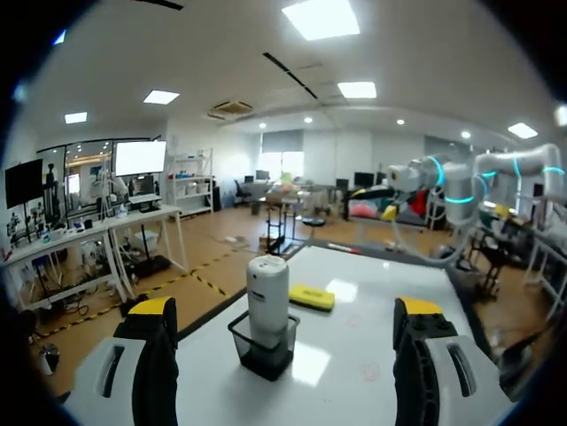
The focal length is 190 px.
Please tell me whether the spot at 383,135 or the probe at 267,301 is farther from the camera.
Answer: The spot at 383,135.
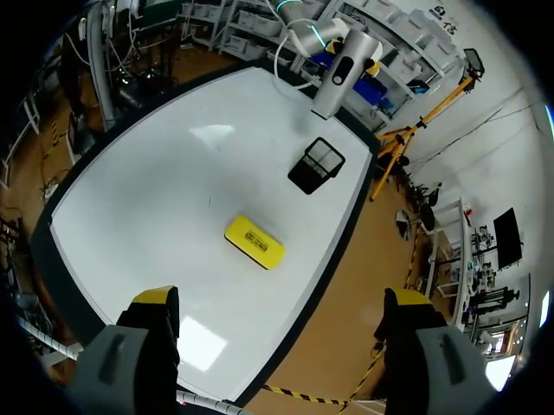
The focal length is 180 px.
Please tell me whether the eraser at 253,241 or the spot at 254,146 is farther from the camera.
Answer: The spot at 254,146.
